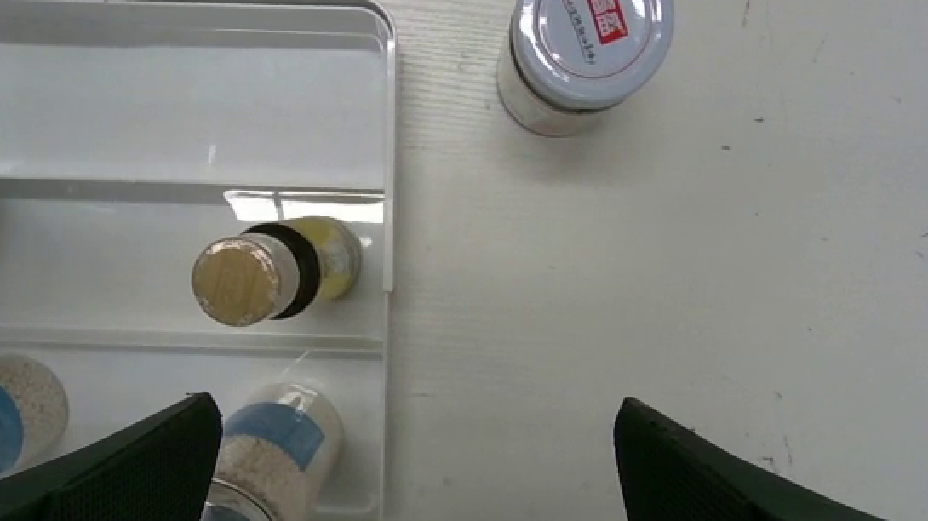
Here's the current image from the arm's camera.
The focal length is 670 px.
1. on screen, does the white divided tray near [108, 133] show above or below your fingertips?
In the photo, the white divided tray near [108, 133] is above the fingertips.
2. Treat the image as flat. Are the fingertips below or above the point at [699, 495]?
The fingertips appear above the point at [699, 495] in the image.
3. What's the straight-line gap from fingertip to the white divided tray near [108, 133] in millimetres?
Straight-line range from the fingertips to the white divided tray: 287 millimetres.
